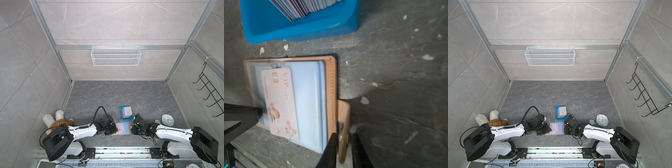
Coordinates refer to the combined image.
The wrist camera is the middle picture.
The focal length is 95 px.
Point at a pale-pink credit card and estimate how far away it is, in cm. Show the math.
Position in the image: (279, 101)
Opposite edges: (275, 68), (283, 137)
Size in pixels = sqrt((283 - 275)^2 + (137 - 68)^2) = 69 px
Actual size: about 8.5 cm
Distance = focal length * actual size / size in pixels = 95 * 8.5 / 69 = 11.7 cm
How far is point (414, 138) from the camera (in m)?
0.077
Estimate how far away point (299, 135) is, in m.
0.116
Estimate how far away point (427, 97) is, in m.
0.071
